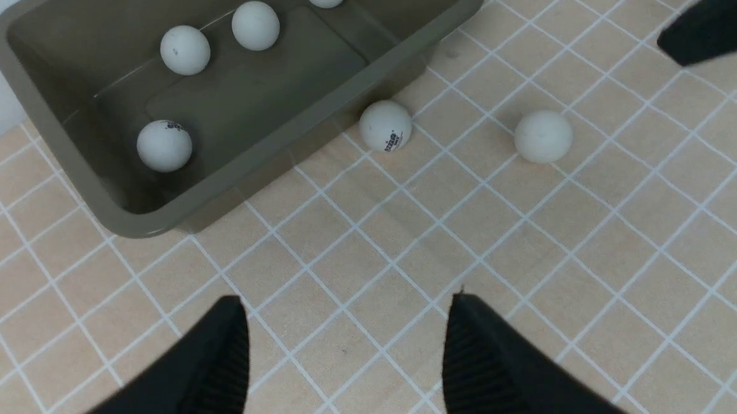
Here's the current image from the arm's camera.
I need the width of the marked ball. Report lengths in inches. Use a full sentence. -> A gripper closing on the marked ball needs an opening of about 1.6 inches.
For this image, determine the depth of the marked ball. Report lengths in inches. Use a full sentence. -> The distance between the lens and the marked ball is 16.5 inches.
